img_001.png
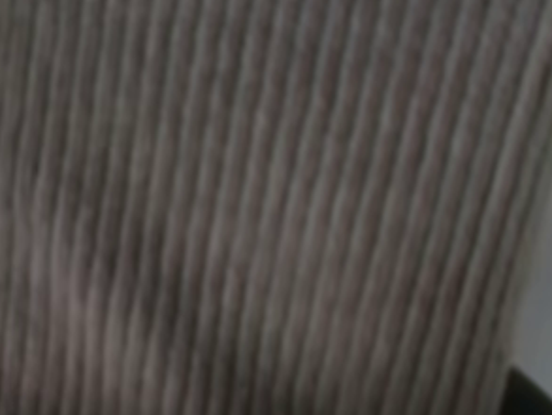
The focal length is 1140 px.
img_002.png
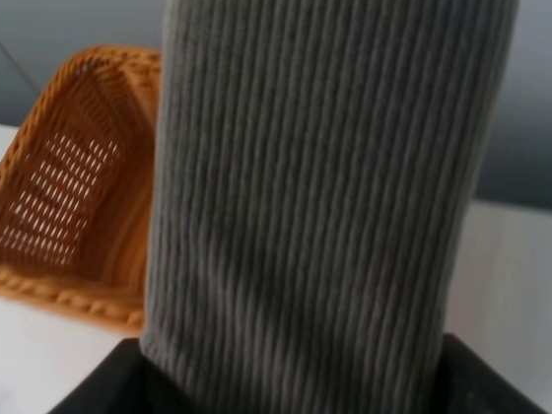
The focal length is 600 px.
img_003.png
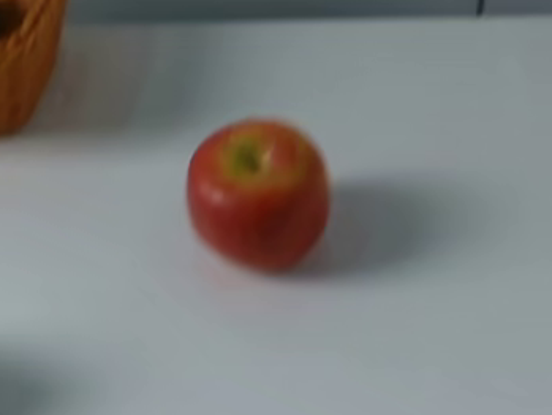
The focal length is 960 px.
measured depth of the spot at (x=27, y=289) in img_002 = 0.420m
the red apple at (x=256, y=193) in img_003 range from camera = 0.487m
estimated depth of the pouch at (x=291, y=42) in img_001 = 0.102m
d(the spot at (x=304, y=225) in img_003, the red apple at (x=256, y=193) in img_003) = 0.031m
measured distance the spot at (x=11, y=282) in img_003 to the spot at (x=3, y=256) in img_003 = 0.022m
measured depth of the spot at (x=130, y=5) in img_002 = 0.542m
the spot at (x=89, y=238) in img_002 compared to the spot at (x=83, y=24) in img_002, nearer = the spot at (x=89, y=238) in img_002
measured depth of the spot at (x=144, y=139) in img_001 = 0.103m
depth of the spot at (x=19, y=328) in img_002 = 0.473m
